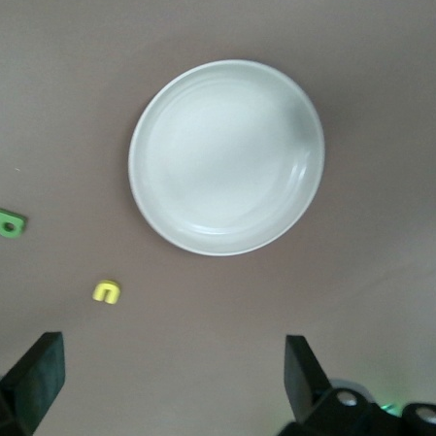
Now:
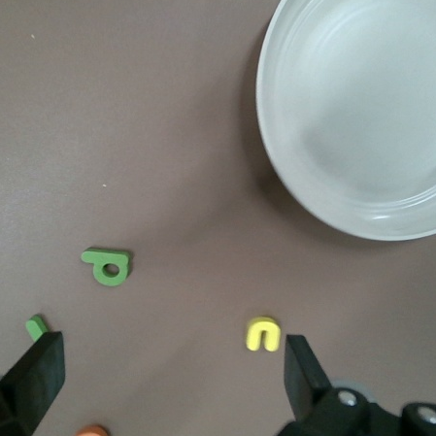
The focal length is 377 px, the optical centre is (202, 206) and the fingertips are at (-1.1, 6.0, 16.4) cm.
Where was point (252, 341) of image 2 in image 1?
[98, 294]
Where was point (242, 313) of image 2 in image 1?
[96, 275]
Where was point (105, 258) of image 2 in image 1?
[6, 218]
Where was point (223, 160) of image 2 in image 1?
[104, 175]
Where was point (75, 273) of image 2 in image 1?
out of view
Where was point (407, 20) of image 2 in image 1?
[246, 118]
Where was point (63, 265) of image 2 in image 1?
out of view
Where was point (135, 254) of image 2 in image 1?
[29, 220]
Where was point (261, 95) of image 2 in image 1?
[135, 147]
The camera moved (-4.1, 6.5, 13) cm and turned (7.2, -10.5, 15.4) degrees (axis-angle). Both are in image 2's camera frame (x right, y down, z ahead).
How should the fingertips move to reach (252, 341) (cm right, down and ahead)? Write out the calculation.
Match in image 1: (98, 294)
Lens distortion: small
Corrected for the turn = (98, 294) rotated by (-7.2, 10.5, -15.4) degrees = (200, 358)
Parallax in x = 200 - 252 = -52 px
Pixels from centre = 200 - 202 = -2 px
Depth = (focal length * move right - pixels from centre * move ahead) / parallax = (377 * (-4.1) - (-2) * 13) / (-52) = (-1545.7 - (-26)) / (-52) = -1519.7 / (-52) = 29.2 cm
Right of the camera = (x - centre x) * depth / focal length = (252 - 202) * 29.2 / 377 = 3.9 cm
Down from the camera = (y - centre y) * depth / focal length = (341 - 206) * 29.2 / 377 = 10.5 cm
From the fingertips = (right, down, depth) - fingertips = (3.9, 10.5, 29.2) - (-1.1, 6.0, 16.4) = (5.0, 4.5, 12.8) cm
Would the fingertips close on that exact spot? no
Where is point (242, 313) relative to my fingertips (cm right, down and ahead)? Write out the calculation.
Match in image 1: (96, 275)
Lens distortion: small
Corrected for the turn = (96, 275) rotated by (-7.2, 10.5, -15.4) degrees = (193, 339)
Parallax in x = 193 - 242 = -49 px
Pixels from centre = 193 - 202 = -9 px
Depth = (focal length * move right - pixels from centre * move ahead) / parallax = (377 * (-4.1) - (-9) * 13) / (-49) = (-1545.7 - (-117)) / (-49) = -1428.7 / (-49) = 29.2 cm
Right of the camera = (x - centre x) * depth / focal length = (242 - 202) * 29.2 / 377 = 3.1 cm
Down from the camera = (y - centre y) * depth / focal length = (313 - 206) * 29.2 / 377 = 8.3 cm
From the fingertips = (right, down, depth) - fingertips = (3.1, 8.3, 29.2) - (-1.1, 6.0, 16.4) = (4.2, 2.3, 12.8) cm
Would the fingertips close on that exact spot? no
